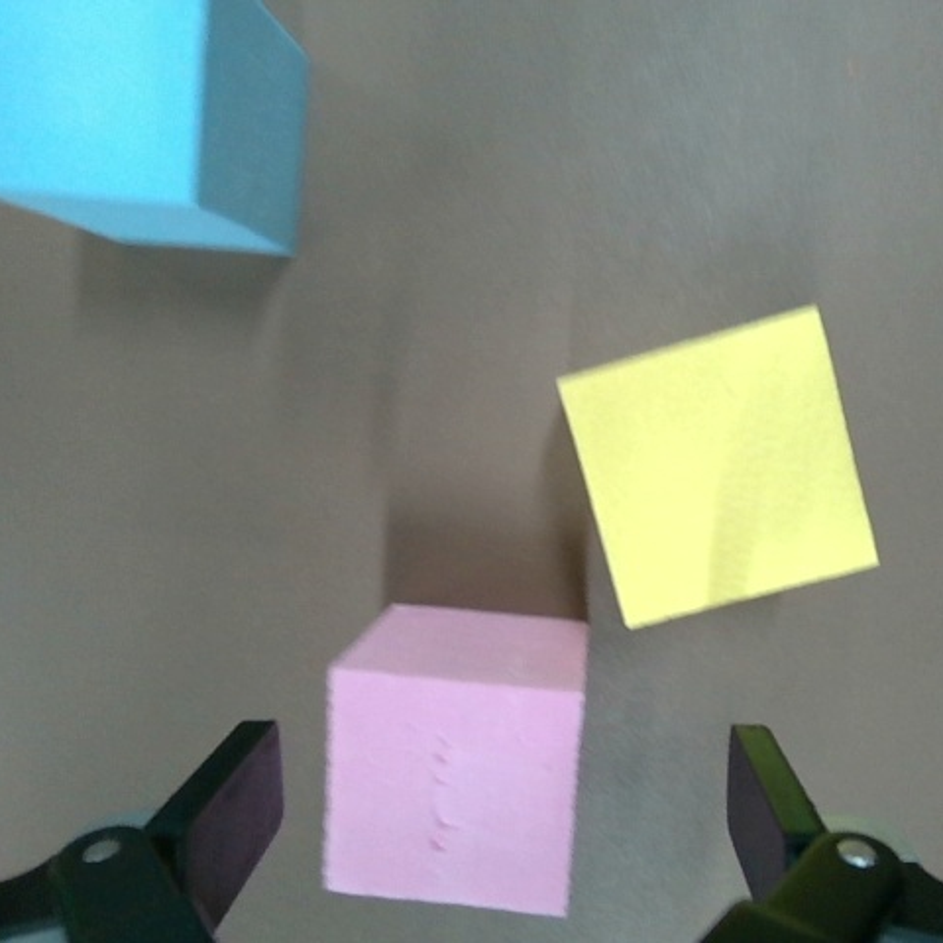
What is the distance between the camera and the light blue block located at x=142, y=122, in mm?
176
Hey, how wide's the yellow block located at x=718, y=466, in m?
0.060
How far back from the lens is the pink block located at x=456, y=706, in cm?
18.7
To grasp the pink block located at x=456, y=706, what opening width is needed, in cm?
6.2
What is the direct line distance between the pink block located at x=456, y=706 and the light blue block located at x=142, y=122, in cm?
15.7
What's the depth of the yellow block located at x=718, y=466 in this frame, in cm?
17.4
